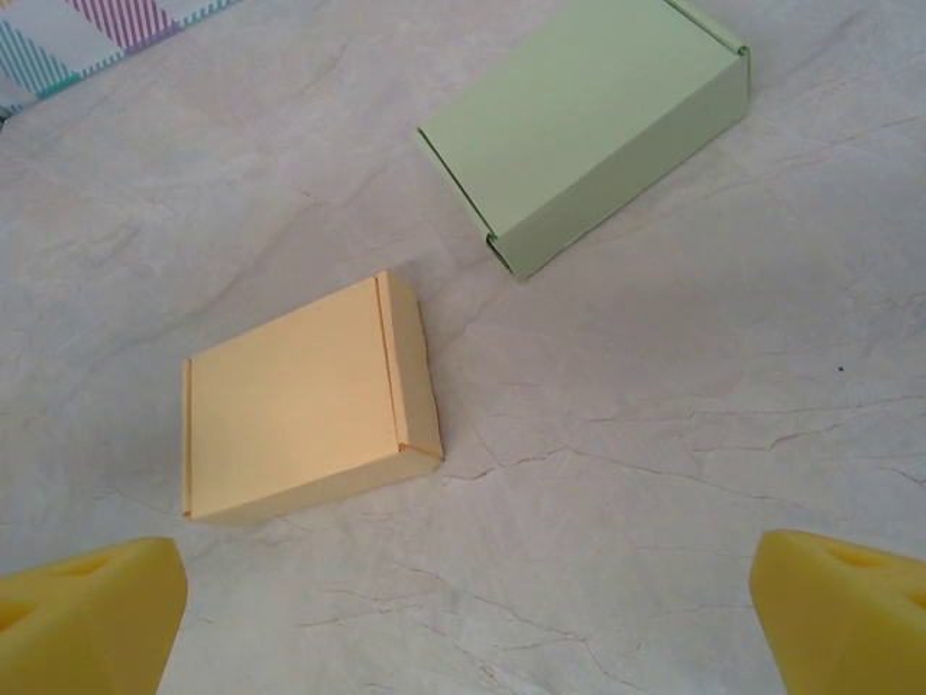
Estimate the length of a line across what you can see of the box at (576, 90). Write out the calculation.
Real size ≈ 10.8 cm
Endpoints: (534, 34), (647, 186)
Size in pixels = √((647 - 534)² + (186 - 34)²) = 189 px
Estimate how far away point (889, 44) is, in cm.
27.4
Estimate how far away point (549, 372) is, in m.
0.298
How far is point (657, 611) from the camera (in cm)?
24.2
